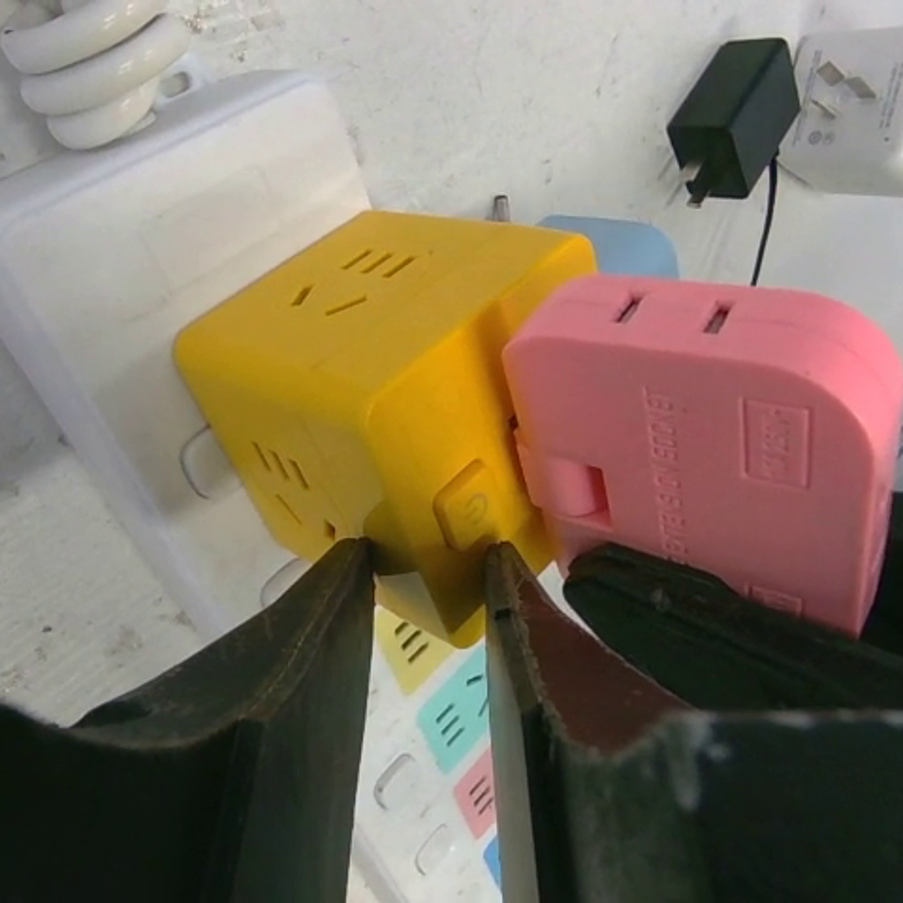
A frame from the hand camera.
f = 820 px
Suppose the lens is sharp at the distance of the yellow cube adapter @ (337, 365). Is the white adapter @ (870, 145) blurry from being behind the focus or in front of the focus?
Behind the focus

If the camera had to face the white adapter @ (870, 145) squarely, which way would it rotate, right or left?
Right

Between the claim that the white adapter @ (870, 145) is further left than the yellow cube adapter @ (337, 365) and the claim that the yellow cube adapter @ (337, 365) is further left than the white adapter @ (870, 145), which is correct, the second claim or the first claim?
The second claim

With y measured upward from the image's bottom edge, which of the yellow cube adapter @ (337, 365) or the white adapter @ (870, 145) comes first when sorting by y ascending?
The yellow cube adapter

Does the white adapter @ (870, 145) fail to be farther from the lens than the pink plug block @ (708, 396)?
No

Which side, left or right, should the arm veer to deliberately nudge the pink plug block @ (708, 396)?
Right

